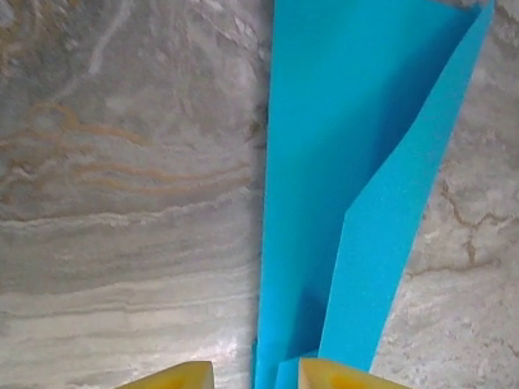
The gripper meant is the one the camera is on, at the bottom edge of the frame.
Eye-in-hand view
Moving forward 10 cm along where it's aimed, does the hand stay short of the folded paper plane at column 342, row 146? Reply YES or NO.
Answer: NO
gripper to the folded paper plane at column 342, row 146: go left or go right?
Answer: Should be right.
